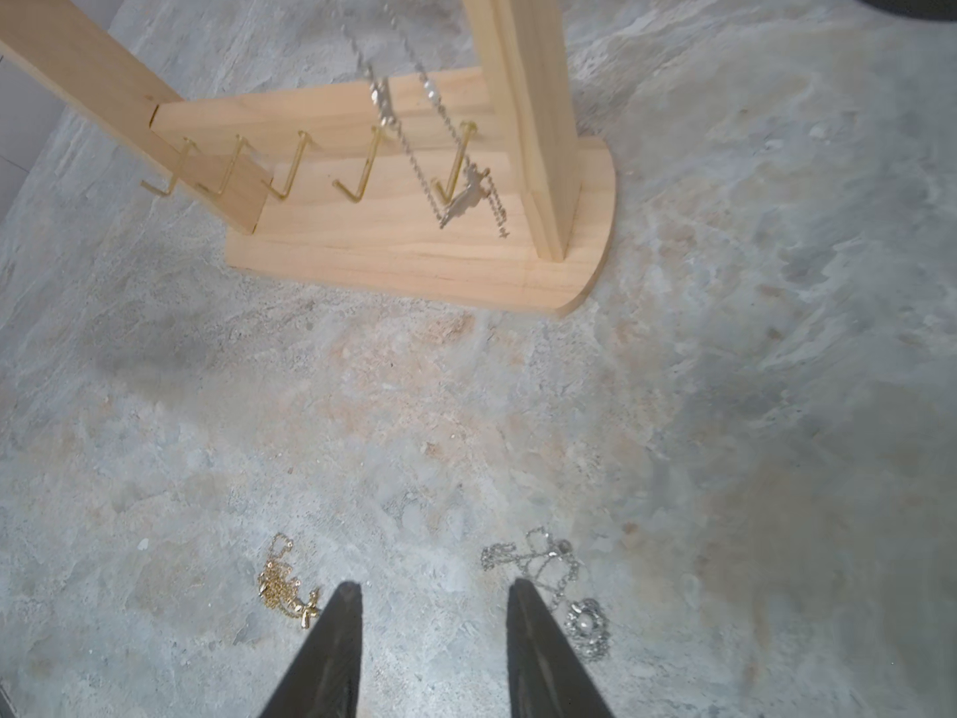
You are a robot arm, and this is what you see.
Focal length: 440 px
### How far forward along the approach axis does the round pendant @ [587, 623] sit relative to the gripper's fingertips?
Approx. 5 centimetres.

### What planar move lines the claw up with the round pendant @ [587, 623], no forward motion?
Right 6 centimetres and down 9 centimetres.

